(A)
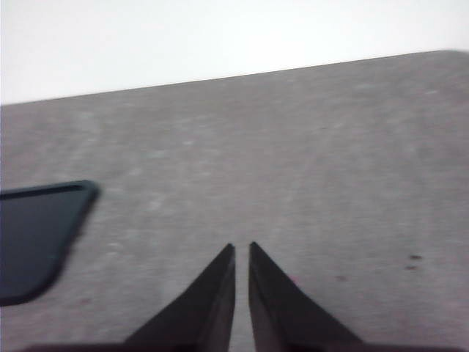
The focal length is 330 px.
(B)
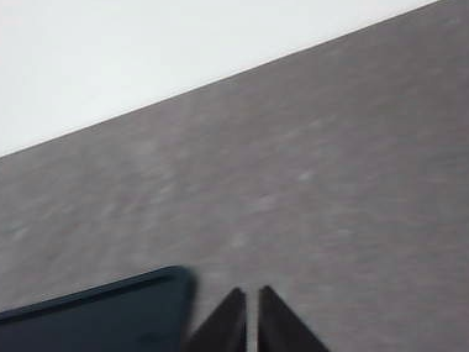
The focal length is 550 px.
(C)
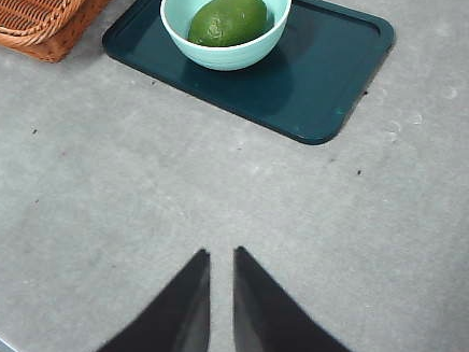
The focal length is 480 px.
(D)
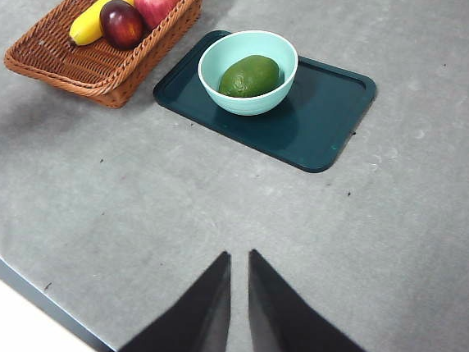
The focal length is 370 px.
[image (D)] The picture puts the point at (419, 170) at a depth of 40.7 cm.
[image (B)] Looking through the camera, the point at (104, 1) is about 71.7 cm away.
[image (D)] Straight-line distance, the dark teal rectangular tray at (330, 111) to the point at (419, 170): 12.5 cm.
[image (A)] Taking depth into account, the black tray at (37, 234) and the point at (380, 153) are 37.8 cm apart.
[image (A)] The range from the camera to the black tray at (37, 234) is 32.5 cm.
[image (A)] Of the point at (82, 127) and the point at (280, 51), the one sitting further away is the point at (280, 51).
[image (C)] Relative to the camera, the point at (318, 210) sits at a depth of 39.3 cm.
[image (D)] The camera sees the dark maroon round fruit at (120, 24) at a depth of 51.9 cm.
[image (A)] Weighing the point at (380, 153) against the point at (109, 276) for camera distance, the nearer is the point at (109, 276).
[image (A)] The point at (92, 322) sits 24.1 cm from the camera.
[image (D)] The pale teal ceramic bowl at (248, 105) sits 42.5 cm from the camera.
